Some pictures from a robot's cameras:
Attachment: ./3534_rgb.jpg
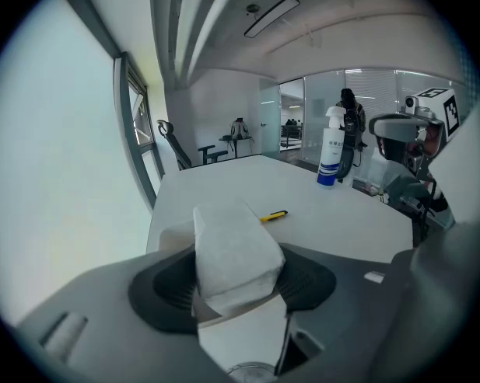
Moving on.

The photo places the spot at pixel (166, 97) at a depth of 74.9 in.
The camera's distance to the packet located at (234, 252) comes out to 2.8 in.
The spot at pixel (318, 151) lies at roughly 107.7 in from the camera.
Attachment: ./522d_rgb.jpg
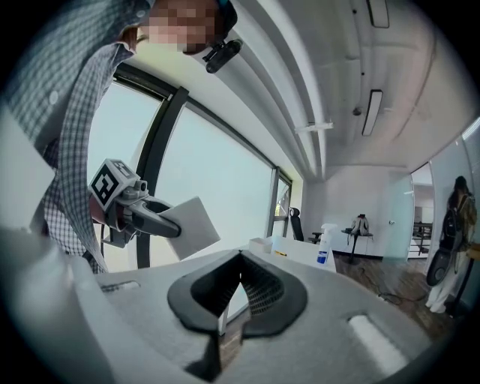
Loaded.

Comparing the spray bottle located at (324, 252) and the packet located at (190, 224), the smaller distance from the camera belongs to the packet.
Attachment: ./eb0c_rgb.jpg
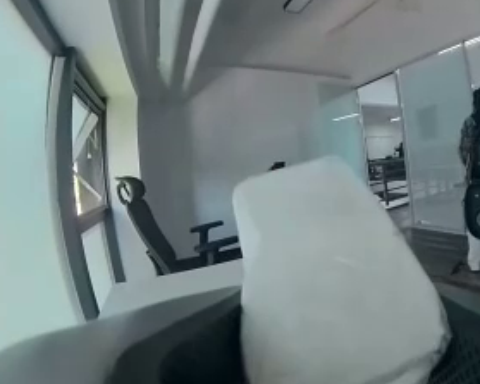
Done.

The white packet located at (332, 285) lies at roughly 2.9 in from the camera.
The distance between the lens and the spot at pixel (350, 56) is 147.1 in.
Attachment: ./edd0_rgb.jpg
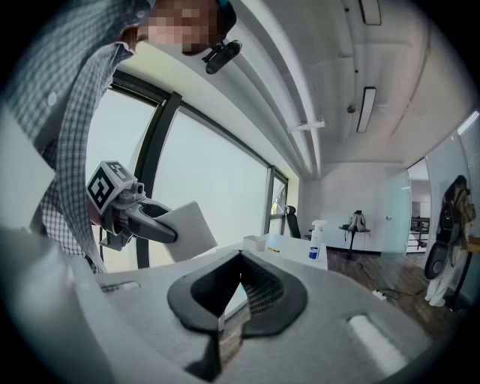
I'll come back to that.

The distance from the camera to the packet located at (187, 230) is 7.3 in.
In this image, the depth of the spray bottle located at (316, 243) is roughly 21.6 in.
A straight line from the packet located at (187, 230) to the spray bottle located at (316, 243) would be 26.8 in long.
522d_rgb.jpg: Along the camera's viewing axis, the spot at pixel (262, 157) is 58.6 in out.
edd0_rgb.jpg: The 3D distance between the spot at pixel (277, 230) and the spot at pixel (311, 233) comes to 46.4 in.
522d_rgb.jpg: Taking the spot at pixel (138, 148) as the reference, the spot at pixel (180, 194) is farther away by 10.8 in.
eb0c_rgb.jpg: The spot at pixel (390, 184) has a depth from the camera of 153.3 in.
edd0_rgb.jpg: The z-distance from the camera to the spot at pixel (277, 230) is 101.7 in.
